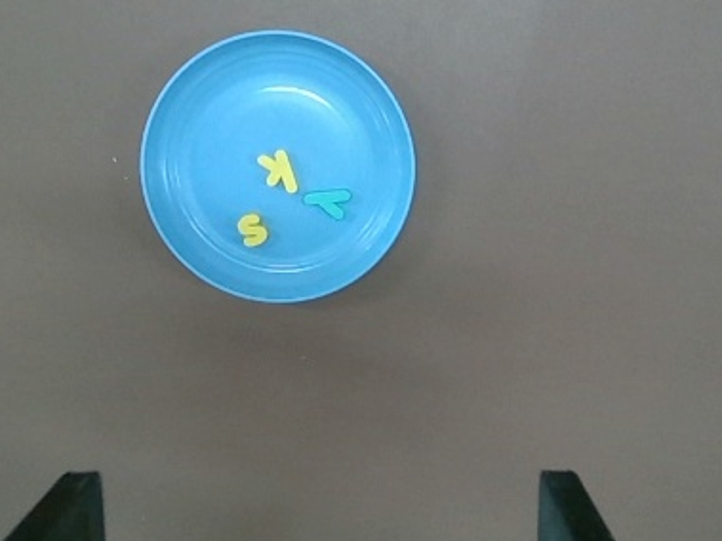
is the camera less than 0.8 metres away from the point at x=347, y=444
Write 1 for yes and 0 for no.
1
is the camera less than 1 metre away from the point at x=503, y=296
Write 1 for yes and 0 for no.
1
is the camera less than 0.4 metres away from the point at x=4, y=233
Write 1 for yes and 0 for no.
0
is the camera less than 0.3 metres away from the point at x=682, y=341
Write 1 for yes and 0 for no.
0
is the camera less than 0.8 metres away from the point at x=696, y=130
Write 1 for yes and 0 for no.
1
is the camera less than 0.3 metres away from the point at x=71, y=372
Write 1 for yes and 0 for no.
0
